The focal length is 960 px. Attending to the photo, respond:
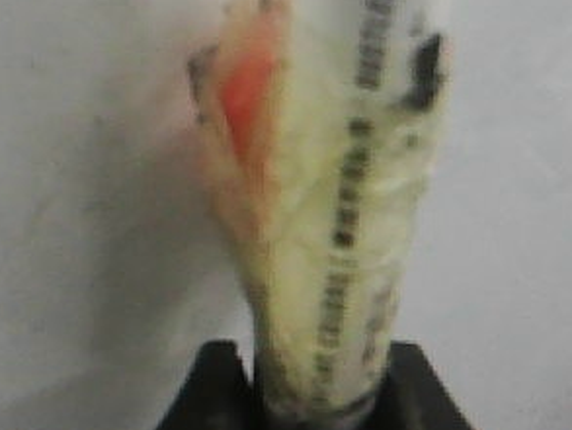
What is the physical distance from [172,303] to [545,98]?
0.062m

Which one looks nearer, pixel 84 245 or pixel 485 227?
pixel 84 245

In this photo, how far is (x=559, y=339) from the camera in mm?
187

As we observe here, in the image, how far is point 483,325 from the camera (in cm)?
16.9

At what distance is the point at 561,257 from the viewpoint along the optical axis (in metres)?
0.169

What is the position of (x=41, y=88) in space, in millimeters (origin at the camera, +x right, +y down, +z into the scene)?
(-24, -13, 97)

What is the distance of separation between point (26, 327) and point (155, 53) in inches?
1.46

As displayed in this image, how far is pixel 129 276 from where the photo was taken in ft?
0.386

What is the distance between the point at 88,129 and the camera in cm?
10.2

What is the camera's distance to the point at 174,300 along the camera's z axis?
124mm

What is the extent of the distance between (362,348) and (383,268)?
11mm

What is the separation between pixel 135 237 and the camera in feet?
0.374

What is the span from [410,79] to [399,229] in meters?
0.017

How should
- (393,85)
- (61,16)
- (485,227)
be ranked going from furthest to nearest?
(485,227), (61,16), (393,85)

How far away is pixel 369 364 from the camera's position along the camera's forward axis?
9.7 cm

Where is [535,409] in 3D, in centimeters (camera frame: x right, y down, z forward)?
(5.1, 3.9, 19.9)

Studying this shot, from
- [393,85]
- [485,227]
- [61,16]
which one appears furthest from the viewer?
[485,227]

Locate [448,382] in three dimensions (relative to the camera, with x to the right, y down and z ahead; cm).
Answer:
(1.7, 1.8, 10.3)

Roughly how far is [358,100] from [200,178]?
0.043 metres

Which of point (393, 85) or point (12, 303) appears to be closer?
point (393, 85)

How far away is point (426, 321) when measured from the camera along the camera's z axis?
159 mm

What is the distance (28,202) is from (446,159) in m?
0.060
